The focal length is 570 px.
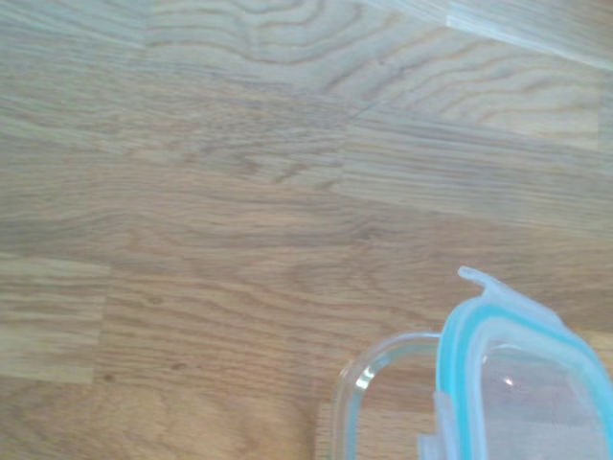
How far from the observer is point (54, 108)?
253 mm

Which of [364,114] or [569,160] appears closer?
[364,114]

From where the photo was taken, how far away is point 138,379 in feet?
0.82

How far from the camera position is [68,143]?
0.25 meters

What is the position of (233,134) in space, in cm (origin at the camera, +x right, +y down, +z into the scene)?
(-3.9, -4.7, 27.4)

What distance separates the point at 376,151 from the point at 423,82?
0.156ft

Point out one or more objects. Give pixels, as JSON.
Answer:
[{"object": "lid", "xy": [522, 374]}]

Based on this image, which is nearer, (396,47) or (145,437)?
(145,437)

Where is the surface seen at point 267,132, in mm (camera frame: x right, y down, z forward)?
(-23, -49, 279)

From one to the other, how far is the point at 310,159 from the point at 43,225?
12.4 centimetres

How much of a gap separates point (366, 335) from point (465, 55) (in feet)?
0.53

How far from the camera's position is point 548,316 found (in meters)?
0.31

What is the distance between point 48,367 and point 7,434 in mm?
30

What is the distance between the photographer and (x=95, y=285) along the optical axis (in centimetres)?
24.9

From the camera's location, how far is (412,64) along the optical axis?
305 millimetres

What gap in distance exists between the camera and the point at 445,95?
30.8 cm

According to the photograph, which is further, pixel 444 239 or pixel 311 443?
pixel 444 239

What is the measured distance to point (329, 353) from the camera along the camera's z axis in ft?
0.90
